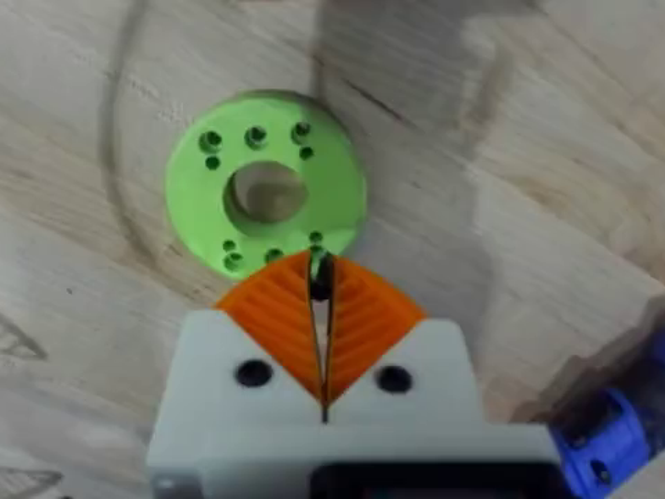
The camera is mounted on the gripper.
> distance camera point (290, 81)
Report lengths in centimeters. Answer in JSON.
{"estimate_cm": 21.6}
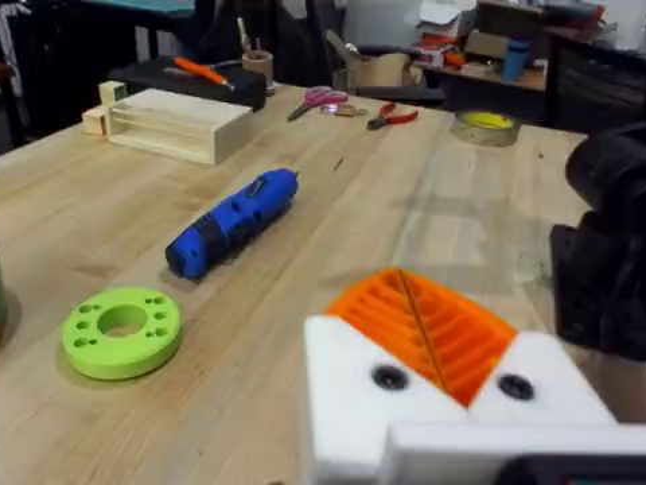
> distance camera point (575, 93)
Report lengths in centimeters. Answer in JSON.
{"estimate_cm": 152.1}
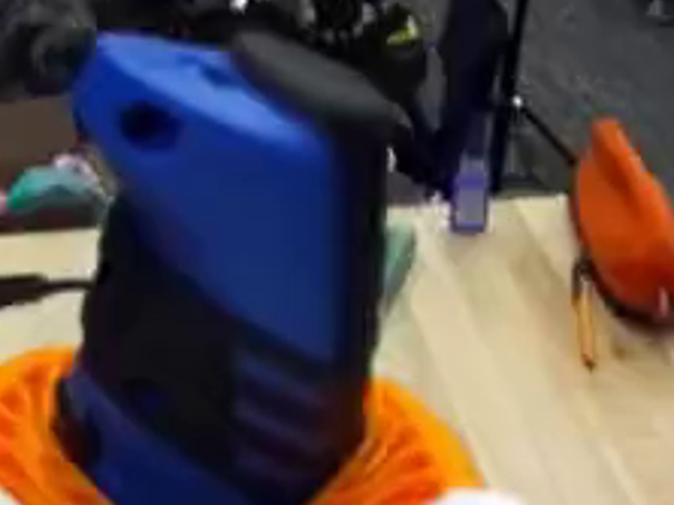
> distance camera point (630, 61)
Report lengths in centimeters. Answer in JSON.
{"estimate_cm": 353.7}
